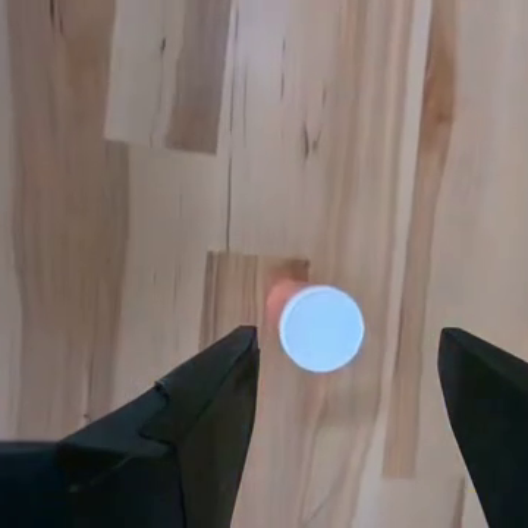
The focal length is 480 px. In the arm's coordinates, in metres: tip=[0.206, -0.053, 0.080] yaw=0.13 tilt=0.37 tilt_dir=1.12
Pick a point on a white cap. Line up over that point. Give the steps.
White cap: pixel (320, 329)
Going straight down, the gripper lands at: (308, 314)
Offset right in the picture ~ 0.004 m
Offset up in the picture ~ -0.006 m
Picture right, in the arm's axes = (cos(yaw), sin(yaw)) = (cos(0.13), sin(0.13)) = (0.992, 0.130)
Picture up, in the arm's axes = (-sin(yaw), cos(yaw)) = (-0.130, 0.992)
Move = offset right * picture right + offset up * picture up = 0.004 * (0.992, 0.130) + (-0.006) * (-0.130, 0.992) = (0.005, -0.005) m
Target = tip + move = (0.206, -0.053) + (0.005, -0.005) = (0.211, -0.058) m
Distance to move = sqrt(0.005**2 + (-0.005)**2) = 0.007 m
Already lined up (within 0.02 m)? 0.007 < 0.02, so yes
